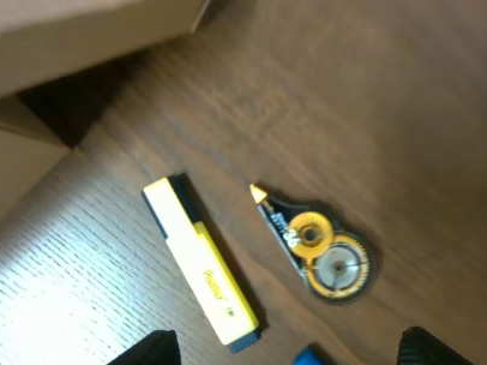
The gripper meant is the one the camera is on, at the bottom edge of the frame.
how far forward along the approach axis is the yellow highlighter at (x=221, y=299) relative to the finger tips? 123 mm.
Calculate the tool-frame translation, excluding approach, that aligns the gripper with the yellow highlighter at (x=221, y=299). 40 mm to the left / 75 mm down.
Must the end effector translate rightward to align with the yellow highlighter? No.
